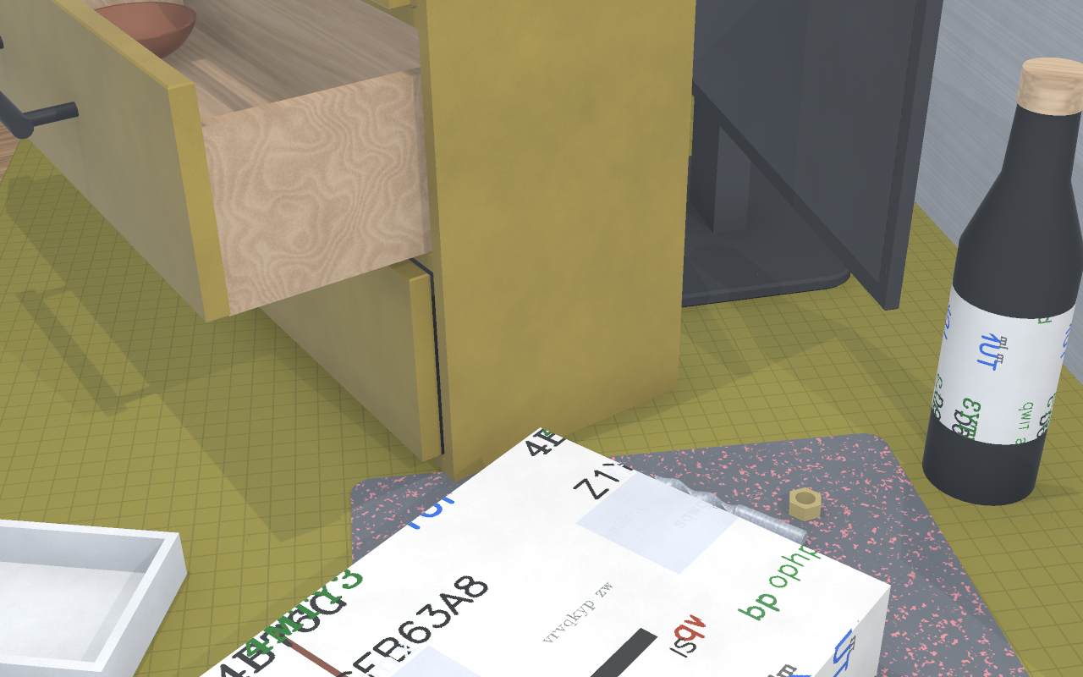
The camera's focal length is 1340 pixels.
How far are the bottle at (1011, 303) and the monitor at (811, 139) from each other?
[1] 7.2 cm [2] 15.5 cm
[2]
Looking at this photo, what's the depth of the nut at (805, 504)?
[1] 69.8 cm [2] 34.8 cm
[1]
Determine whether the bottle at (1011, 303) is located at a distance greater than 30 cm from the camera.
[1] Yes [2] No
[1]
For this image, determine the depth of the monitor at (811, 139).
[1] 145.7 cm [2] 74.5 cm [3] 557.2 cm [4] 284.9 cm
[2]
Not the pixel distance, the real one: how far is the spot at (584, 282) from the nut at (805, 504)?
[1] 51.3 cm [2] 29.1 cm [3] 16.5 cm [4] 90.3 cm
[3]
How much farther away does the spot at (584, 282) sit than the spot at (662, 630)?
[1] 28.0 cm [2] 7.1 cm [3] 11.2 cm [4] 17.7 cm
[4]
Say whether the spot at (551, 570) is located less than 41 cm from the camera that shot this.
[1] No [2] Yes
[1]
